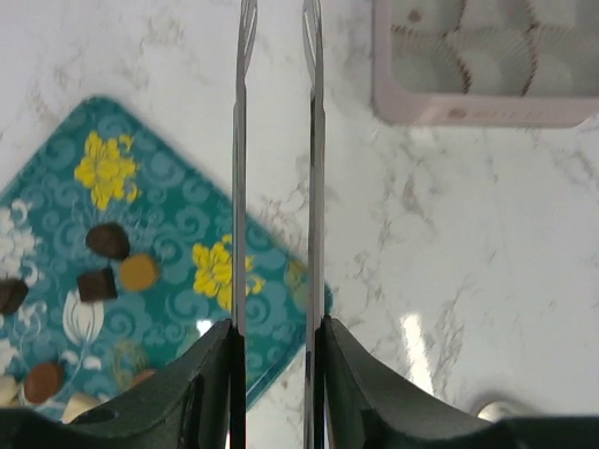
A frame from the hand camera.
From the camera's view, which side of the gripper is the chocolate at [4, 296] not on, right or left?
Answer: Right
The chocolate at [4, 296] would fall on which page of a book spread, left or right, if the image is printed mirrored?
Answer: Right
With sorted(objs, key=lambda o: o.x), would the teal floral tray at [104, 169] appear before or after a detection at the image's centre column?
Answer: Before
